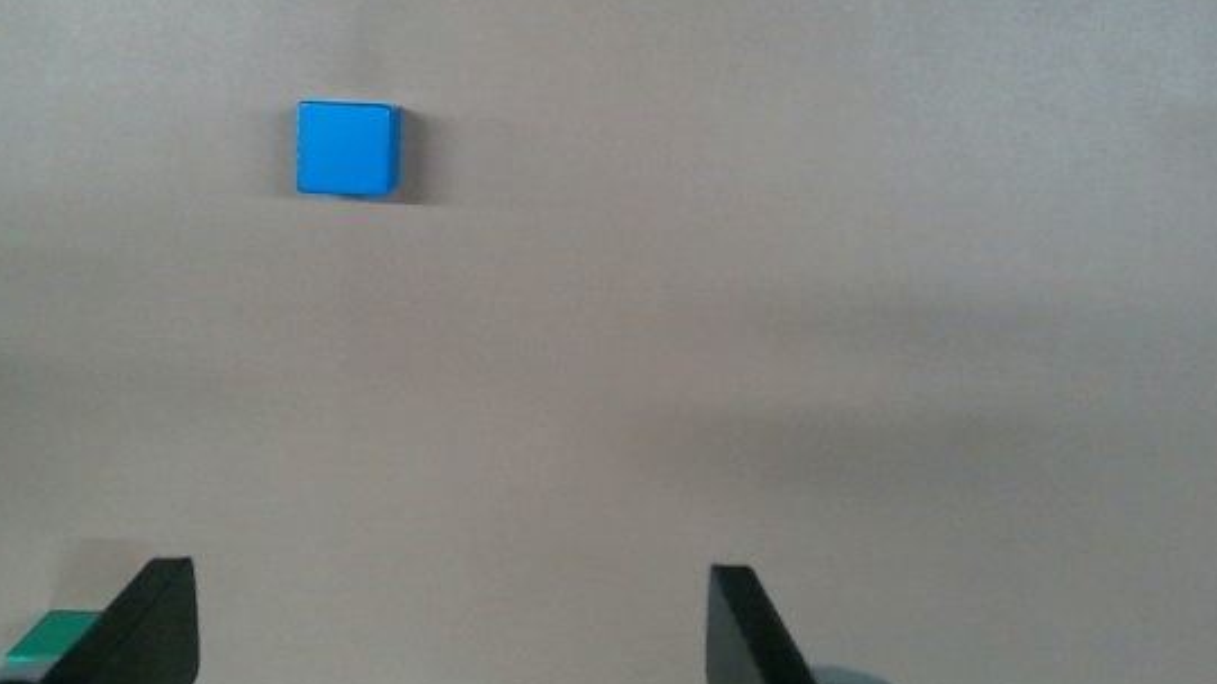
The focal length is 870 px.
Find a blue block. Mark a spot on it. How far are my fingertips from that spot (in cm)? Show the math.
Where the fingertips would meet: pixel (461, 586), depth ~ 16.4 cm
Blue block: pixel (349, 140), depth ~ 45.9 cm
Ahead = object depth - fingertip depth = 45.9 - 16.4 = 29.5 cm
Right of the fingertips ~ -7.8 cm
Down from the fingertips ~ -12.7 cm
Total distance = sqrt(ahead**2 + right**2 + down**2) = sqrt(29.5**2 + (-7.8)**2 + (-12.7)**2) = 33.1 cm
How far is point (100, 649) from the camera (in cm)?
12.0
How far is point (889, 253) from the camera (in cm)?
51.4
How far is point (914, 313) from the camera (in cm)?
52.0
